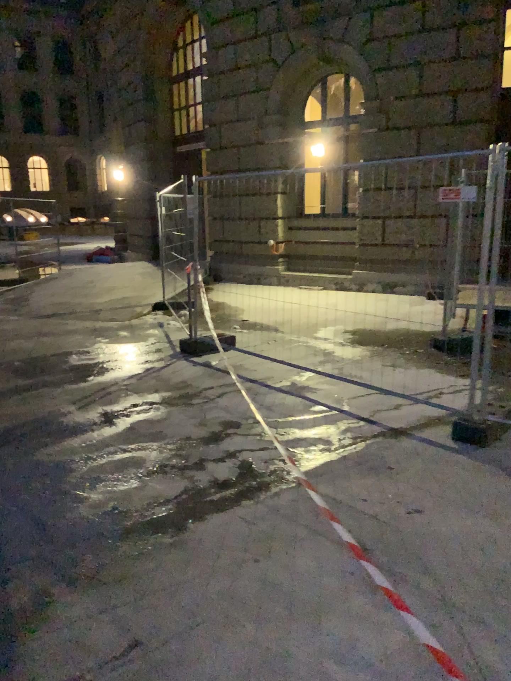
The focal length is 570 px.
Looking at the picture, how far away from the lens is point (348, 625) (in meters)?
2.14

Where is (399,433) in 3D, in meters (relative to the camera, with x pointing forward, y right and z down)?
(3.98, 1.02, 0.71)

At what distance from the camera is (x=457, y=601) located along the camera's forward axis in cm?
227

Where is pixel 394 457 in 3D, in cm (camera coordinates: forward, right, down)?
(362, 89, 80)

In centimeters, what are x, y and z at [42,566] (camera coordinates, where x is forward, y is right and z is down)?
(249, -93, 103)

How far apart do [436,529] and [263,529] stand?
0.85m

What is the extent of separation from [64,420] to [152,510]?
1.61 meters

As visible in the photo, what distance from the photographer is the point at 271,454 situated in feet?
12.1

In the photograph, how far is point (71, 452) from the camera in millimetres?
3715

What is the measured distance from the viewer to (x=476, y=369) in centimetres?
388

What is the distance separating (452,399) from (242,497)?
1887 mm

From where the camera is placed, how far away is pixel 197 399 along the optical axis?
4.70 metres

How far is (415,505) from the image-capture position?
3020mm

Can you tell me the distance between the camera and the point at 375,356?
4727 millimetres

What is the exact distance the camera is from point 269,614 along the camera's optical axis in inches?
86.3

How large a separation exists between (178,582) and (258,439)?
1629 millimetres

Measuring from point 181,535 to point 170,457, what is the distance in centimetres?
93

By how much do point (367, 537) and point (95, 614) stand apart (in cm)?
128
